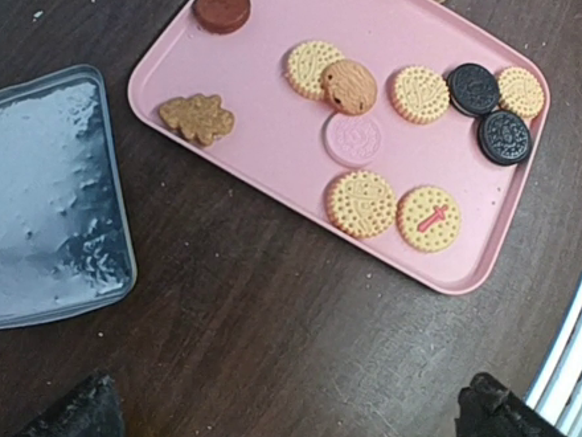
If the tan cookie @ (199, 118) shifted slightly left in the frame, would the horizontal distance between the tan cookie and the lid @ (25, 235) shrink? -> Yes
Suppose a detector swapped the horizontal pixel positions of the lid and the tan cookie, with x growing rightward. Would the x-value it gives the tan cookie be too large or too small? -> Too small
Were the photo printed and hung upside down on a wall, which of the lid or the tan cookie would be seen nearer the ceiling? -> The lid
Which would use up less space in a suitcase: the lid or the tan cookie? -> The tan cookie
